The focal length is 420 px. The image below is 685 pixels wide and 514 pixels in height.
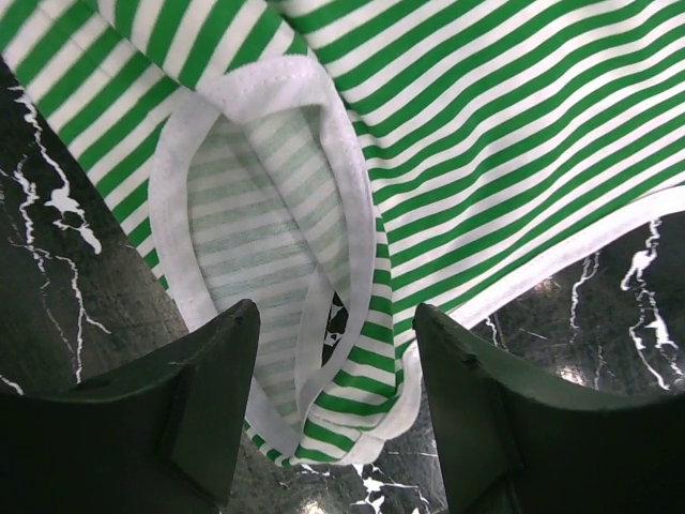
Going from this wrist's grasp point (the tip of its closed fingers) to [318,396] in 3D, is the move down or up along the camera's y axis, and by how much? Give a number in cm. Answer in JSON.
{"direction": "down", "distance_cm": 2.7}

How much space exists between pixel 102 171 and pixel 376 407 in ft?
0.411

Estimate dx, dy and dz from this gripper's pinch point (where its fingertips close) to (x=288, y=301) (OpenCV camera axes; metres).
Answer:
(-0.021, -0.003, 0.021)

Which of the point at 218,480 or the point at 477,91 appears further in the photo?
the point at 477,91

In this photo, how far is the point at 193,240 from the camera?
159 mm

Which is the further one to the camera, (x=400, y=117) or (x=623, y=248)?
(x=623, y=248)

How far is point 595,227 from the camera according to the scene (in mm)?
184

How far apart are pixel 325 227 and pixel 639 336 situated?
0.542ft

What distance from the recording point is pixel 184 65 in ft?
0.359

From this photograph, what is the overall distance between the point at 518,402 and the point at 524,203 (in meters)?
0.121

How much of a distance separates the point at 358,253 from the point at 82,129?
10.1cm

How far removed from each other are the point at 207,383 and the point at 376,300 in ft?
0.225

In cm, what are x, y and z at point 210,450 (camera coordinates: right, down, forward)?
(-3.1, 4.4, 9.7)

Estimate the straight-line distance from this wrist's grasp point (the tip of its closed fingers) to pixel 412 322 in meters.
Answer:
0.041

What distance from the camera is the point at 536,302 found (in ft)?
0.620

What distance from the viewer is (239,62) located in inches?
4.26

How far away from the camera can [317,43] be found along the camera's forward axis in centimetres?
12.4

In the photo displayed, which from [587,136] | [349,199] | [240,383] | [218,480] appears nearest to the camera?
[218,480]

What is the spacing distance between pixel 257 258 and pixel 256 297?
0.016 m

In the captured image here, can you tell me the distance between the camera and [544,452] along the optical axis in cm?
6.3

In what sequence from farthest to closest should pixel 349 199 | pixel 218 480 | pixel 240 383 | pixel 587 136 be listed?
pixel 587 136
pixel 349 199
pixel 240 383
pixel 218 480

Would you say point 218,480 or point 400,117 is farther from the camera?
point 400,117

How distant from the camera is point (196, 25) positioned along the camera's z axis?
0.338 feet

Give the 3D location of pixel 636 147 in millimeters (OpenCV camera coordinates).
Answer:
(126, -49, 178)

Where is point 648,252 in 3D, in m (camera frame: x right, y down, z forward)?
(0.143, -0.004, 0.194)

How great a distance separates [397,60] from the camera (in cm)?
13.7

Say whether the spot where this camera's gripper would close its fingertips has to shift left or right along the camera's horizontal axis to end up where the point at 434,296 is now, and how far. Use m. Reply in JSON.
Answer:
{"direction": "right", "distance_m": 0.040}
